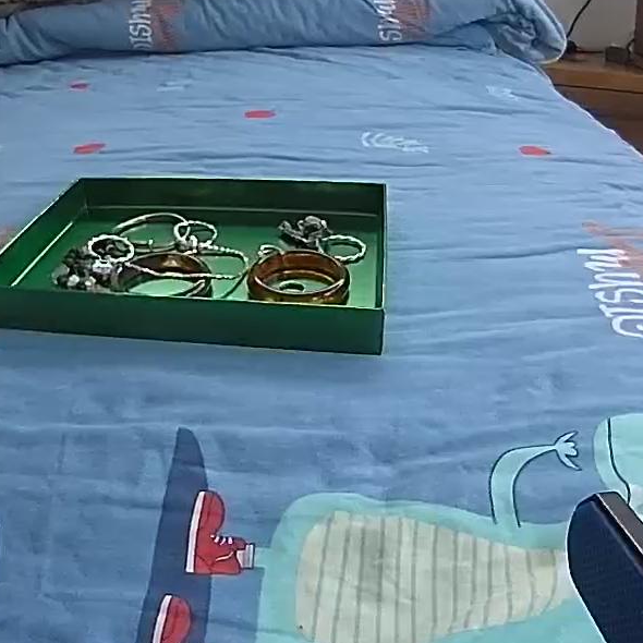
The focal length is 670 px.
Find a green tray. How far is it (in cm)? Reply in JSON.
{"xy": [10, 292], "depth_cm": 45.2}
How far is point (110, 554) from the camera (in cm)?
30.1
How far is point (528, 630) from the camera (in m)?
0.25
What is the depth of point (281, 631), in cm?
26.6
